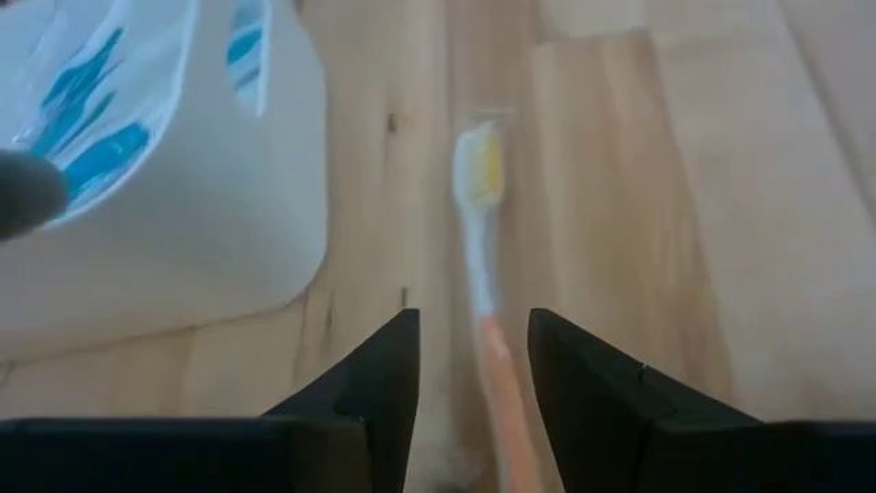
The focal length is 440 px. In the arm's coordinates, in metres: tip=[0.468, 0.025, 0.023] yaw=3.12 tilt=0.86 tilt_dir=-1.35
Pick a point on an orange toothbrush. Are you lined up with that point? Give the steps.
Orange toothbrush: pixel (482, 296)
Where the gripper would land if lowered vertically: (500, 355)
Offset right in the picture ≈ -0.004 m
Offset up in the picture ≈ 0.019 m
Picture right, in the arm's axes = (cos(yaw), sin(yaw)) = (cos(3.12), sin(3.12)) = (-1.000, 0.022)
Picture up, in the arm's axes = (-sin(yaw), cos(yaw)) = (-0.022, -1.000)
Move = offset right × picture right + offset up × picture up = -0.004 × (-1.000, 0.022) + 0.019 × (-0.022, -1.000) = (0.004, -0.019) m
New position = tip + move = (0.468, 0.025) + (0.004, -0.019) = (0.472, 0.006) m
Length of the move = √(0.004² + (-0.019)²) = 0.019 m
Lined up (within 0.02 m)? 0.019 < 0.02, so yes
